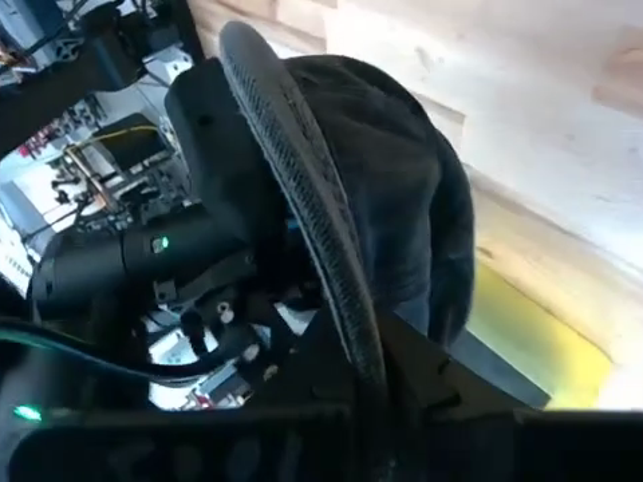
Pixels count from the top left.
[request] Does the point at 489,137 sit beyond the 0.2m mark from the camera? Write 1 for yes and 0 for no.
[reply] 1
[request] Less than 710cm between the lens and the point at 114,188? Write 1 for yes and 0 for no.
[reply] 1
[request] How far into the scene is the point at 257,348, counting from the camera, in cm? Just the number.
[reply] 18.9
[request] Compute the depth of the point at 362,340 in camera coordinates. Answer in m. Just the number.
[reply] 0.075
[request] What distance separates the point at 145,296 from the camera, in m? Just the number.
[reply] 0.212
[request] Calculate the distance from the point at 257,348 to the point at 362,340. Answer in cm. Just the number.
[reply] 12.3
